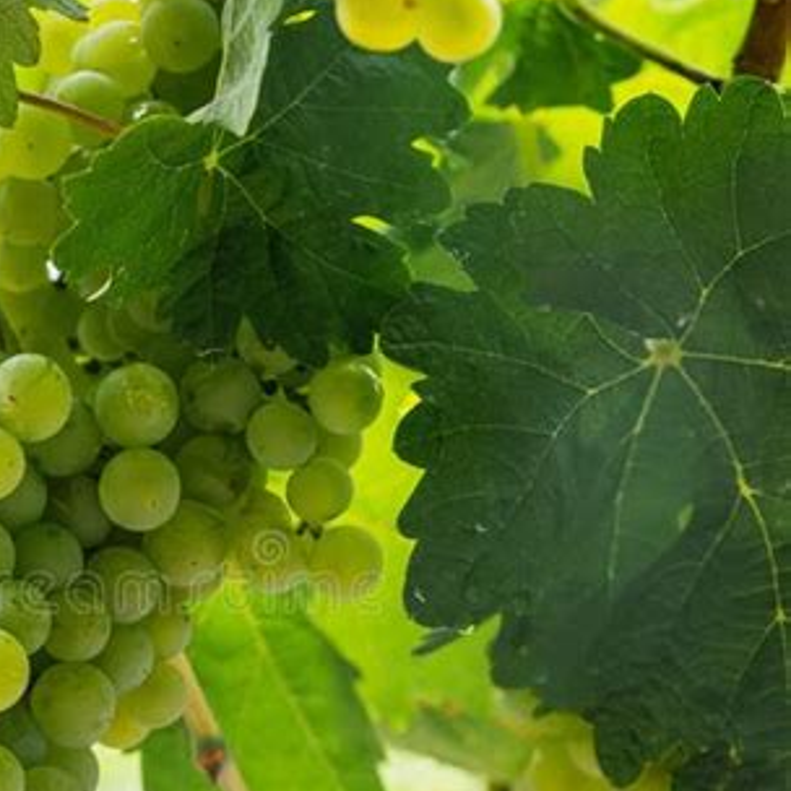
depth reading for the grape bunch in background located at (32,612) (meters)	0.59
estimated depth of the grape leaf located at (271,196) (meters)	0.61
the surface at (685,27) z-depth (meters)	0.80
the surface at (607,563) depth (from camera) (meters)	0.61
